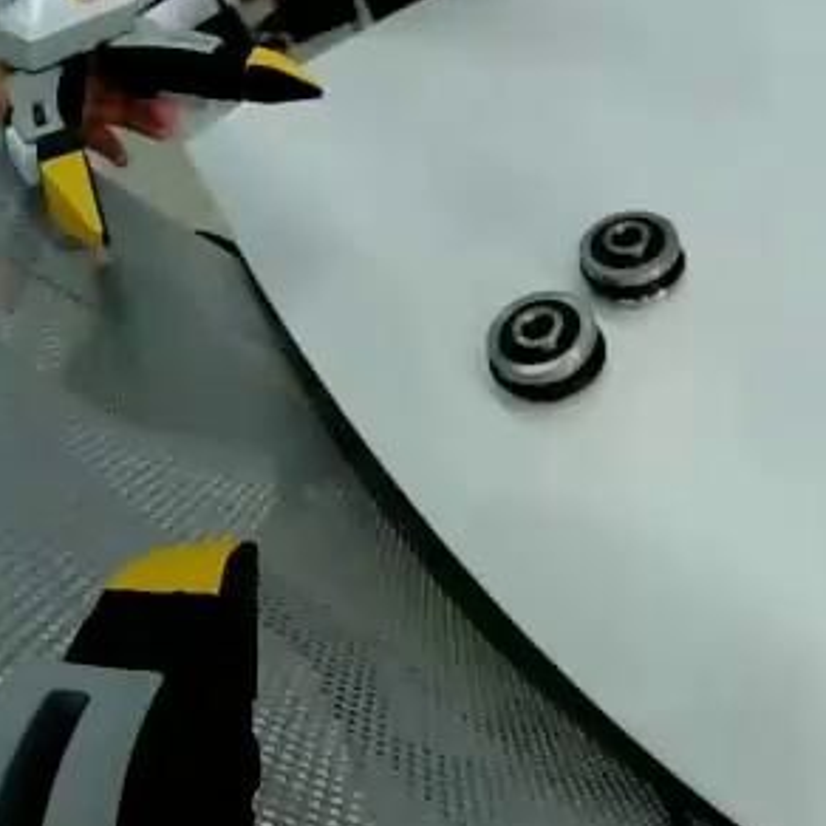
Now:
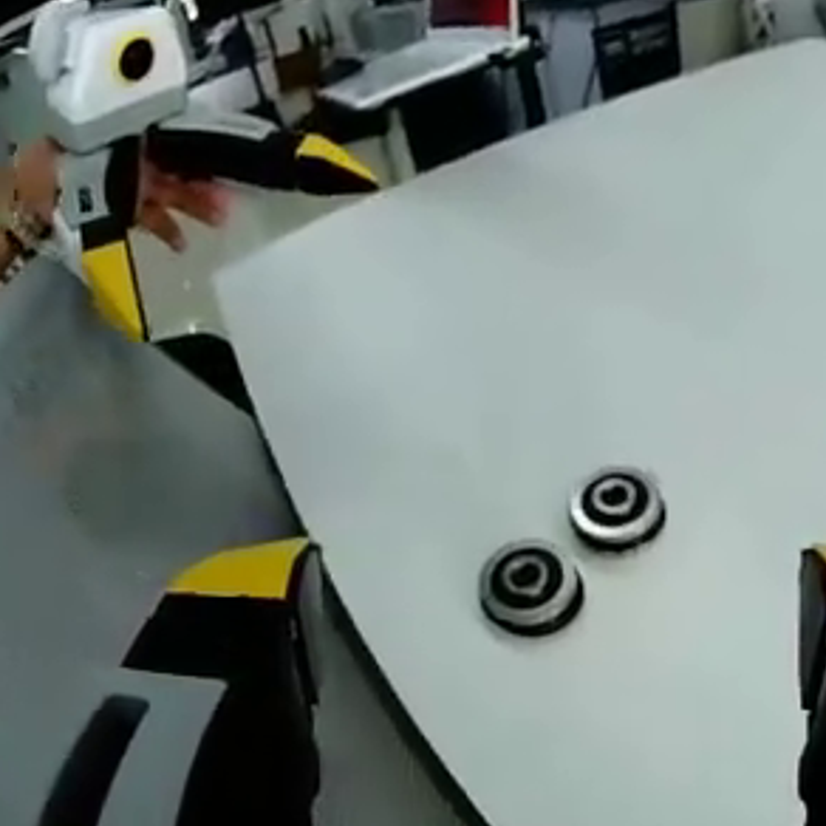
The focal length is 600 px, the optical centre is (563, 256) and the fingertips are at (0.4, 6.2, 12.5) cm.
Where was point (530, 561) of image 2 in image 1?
[542, 312]
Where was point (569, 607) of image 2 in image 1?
[589, 360]
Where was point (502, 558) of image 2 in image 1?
[510, 314]
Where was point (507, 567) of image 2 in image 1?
[517, 321]
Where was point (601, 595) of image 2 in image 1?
[621, 348]
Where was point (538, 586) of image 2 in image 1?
[553, 338]
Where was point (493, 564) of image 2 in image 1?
[501, 321]
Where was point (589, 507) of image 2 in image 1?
[601, 250]
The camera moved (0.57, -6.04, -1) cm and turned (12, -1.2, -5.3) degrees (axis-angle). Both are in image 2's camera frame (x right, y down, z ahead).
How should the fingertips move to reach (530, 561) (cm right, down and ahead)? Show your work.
Match in image 1: (542, 312)
Lens distortion: too large to triangulate
Depth by eye ≈ 23.3 cm
Right of the camera ≈ -1.4 cm
Down from the camera ≈ 13.0 cm
From the fingertips = (right, down, depth) - fingertips = (-1.4, 13.0, 23.3) - (0.4, 6.2, 12.5) = (-1.8, 6.8, 10.8) cm
Is that point where the fingertips would close? no
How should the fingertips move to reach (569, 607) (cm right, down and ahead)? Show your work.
Match in image 1: (589, 360)
Lens distortion: too large to triangulate
Depth by eye ≈ 21.8 cm
Right of the camera ≈ 0.3 cm
Down from the camera ≈ 14.5 cm
From the fingertips = (right, down, depth) - fingertips = (0.3, 14.5, 21.8) - (0.4, 6.2, 12.5) = (-0.1, 8.3, 9.3) cm
Is that point where the fingertips would close? no
